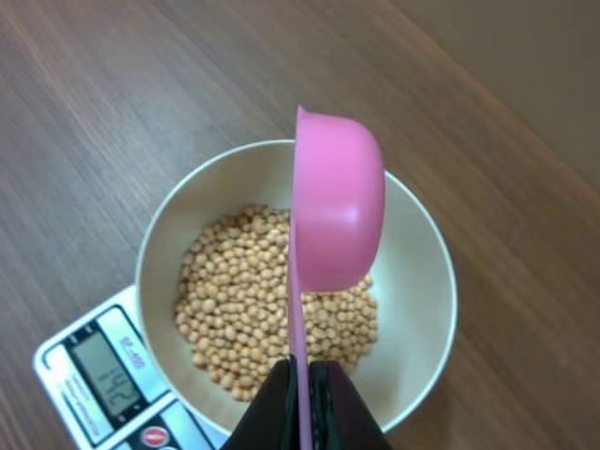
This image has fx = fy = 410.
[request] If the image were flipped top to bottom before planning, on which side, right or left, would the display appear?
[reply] left
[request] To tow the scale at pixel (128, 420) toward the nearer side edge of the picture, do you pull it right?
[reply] no
